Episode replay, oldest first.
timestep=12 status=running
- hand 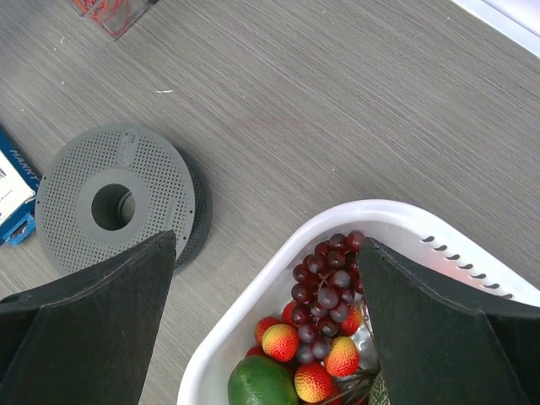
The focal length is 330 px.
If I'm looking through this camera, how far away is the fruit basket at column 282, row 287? Around 378mm.
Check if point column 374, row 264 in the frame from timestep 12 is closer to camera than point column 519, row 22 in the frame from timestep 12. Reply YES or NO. YES.
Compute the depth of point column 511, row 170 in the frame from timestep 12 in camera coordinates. Around 396mm.
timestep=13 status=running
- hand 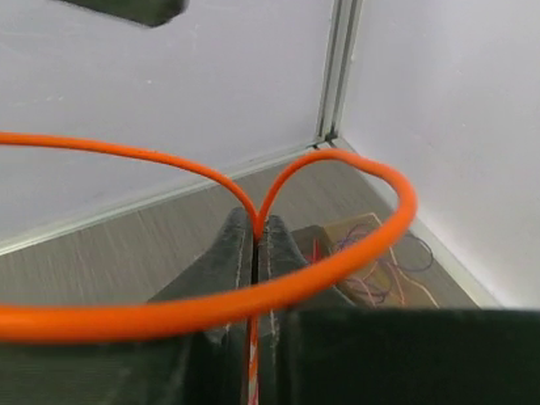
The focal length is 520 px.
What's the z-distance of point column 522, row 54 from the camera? Around 523mm.
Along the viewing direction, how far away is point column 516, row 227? Around 613mm.
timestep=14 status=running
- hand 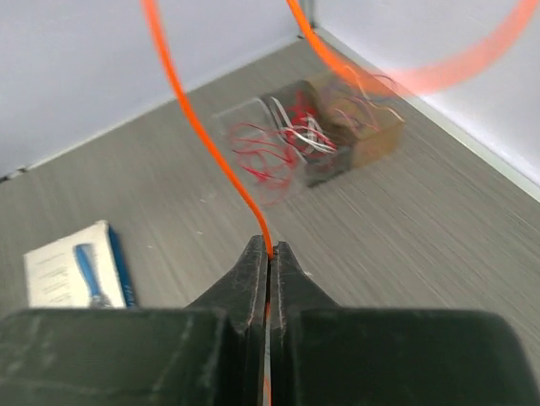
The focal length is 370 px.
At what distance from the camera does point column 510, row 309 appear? Around 435mm.
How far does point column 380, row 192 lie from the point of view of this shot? Around 545mm.
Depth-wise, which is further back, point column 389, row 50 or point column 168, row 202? Point column 389, row 50.
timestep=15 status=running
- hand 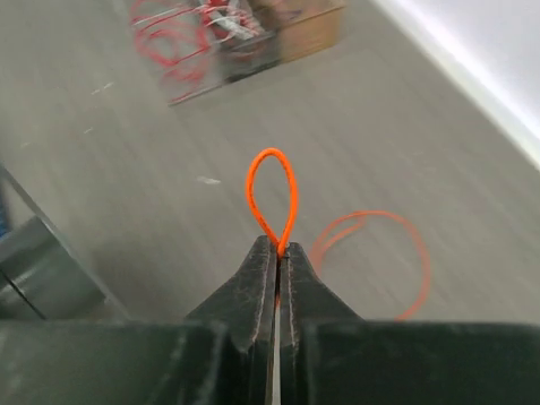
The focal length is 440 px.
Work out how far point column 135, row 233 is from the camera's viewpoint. Around 475mm.
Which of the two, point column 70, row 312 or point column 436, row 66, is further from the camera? Point column 436, row 66.
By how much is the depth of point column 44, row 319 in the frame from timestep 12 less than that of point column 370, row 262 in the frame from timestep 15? 395mm.
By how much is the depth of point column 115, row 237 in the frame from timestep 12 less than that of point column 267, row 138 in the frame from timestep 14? 239mm.
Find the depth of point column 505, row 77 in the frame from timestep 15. Around 523mm.
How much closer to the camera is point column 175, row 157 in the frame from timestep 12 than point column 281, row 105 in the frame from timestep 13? 455mm.
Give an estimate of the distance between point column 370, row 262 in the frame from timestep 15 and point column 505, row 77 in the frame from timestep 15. Around 288mm.
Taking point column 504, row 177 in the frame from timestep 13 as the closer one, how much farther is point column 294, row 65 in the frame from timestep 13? Around 178mm.
